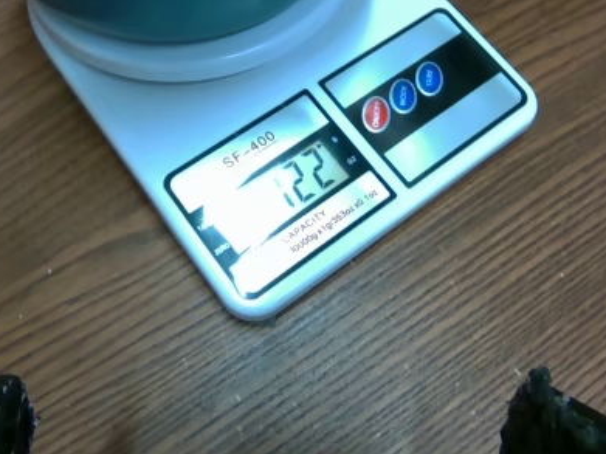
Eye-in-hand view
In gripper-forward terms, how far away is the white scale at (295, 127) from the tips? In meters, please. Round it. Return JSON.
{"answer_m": 0.12}
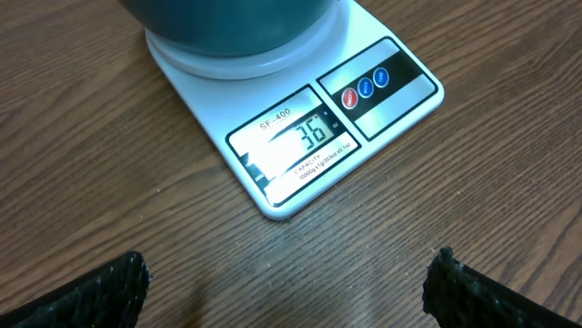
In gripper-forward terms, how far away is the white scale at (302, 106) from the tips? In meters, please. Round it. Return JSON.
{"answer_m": 0.12}
